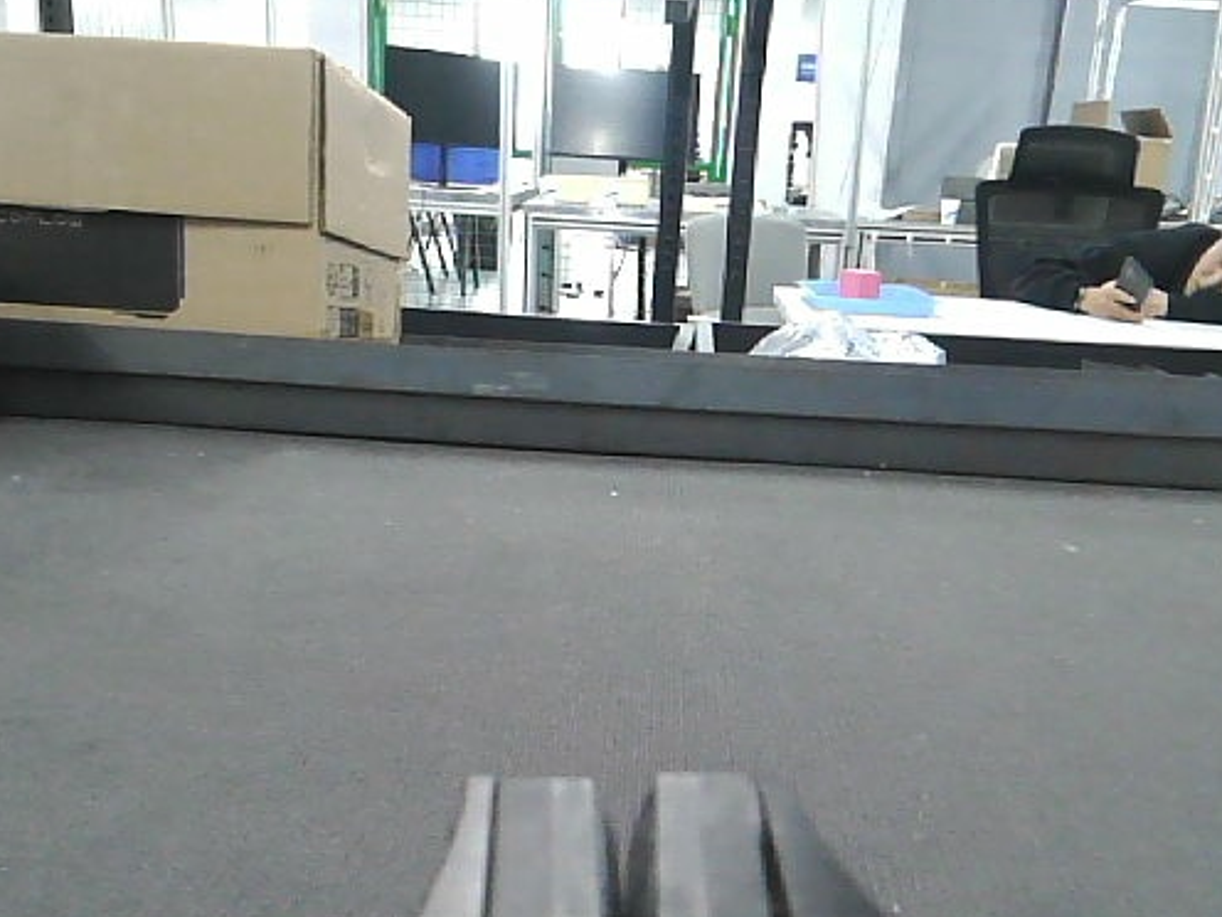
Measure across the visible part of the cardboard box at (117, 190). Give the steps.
True size ≈ 20.7 cm
Endpoints: (110, 318), (126, 40)
Size in pixels = √((126 − 110)² + (318 − 40)²) = 278 px
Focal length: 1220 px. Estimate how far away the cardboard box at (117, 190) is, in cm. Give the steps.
Distance from the camera = focal length × true size ÷ size in pixels = 1220 × 20.7 ÷ 278 = 90.8 cm
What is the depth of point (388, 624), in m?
0.595
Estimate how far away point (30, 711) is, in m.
0.496
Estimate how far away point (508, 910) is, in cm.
9.0
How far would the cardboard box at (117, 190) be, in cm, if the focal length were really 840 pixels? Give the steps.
Distance from the camera = focal length × true size ÷ size in pixels = 840 × 20.7 ÷ 278 = 62.5 cm
